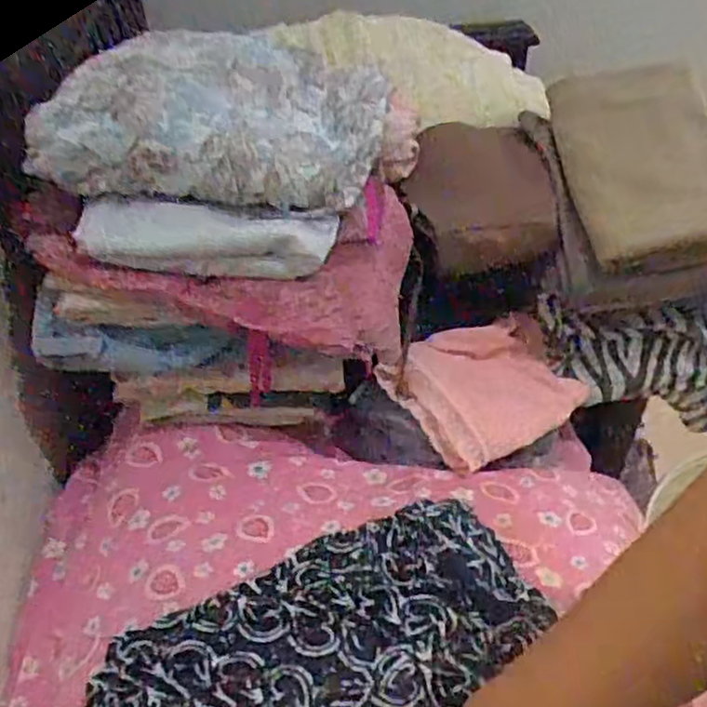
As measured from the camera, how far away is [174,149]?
523 millimetres

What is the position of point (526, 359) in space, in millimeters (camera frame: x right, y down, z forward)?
(156, 5, 655)

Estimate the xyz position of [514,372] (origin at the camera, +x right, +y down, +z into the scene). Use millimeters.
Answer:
(144, 17, 646)

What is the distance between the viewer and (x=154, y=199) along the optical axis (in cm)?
53.9

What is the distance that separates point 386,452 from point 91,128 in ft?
1.13

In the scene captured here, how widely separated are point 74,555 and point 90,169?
303 millimetres

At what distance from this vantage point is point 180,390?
1.968ft

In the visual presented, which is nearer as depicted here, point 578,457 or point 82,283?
point 82,283

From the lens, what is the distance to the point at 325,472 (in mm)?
582

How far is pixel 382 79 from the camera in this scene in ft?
2.06

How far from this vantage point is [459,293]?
64.4cm

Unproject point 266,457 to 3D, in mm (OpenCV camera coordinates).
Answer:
(-71, 85, 593)

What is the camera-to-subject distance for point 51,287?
0.54 meters

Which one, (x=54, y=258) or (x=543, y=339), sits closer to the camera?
(x=54, y=258)

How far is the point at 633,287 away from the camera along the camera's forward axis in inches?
24.54

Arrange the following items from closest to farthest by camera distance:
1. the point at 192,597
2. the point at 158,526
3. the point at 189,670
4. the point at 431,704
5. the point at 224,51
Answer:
the point at 431,704 < the point at 189,670 < the point at 192,597 < the point at 158,526 < the point at 224,51

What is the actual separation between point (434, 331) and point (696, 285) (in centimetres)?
22.4

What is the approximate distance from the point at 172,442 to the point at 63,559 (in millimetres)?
126

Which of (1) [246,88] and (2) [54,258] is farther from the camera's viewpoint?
(1) [246,88]

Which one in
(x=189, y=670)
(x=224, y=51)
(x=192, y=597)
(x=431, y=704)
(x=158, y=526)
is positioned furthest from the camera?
(x=224, y=51)

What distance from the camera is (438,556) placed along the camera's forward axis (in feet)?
1.54

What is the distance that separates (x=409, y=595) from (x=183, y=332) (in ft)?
0.85

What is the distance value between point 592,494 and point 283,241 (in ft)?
1.07
